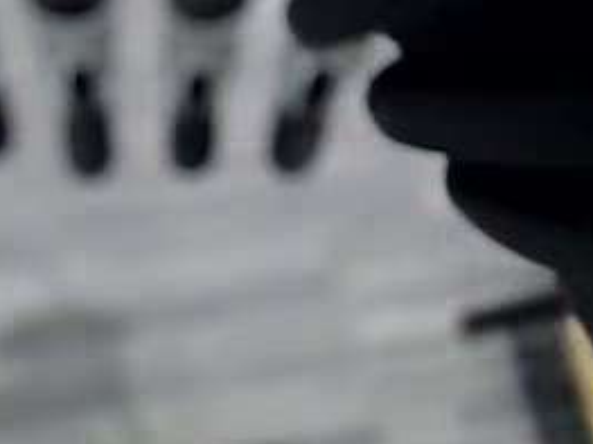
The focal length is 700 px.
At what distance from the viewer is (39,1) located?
113 mm

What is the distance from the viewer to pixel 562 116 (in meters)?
0.099

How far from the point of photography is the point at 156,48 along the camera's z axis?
491mm

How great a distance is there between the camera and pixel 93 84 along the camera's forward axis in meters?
0.138

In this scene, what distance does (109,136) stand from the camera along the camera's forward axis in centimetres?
15.9

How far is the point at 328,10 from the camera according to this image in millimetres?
98
